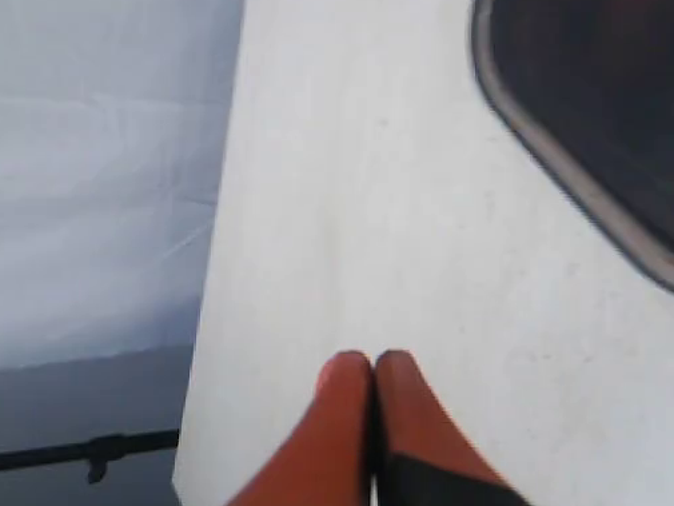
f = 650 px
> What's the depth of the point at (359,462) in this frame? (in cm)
8.3 cm.
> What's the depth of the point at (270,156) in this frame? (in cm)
52.6 cm.
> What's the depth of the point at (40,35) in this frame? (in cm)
54.5 cm.
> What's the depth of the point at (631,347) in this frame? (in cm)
26.2 cm.
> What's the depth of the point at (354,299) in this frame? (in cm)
42.8 cm.
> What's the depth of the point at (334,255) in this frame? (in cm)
44.7 cm.
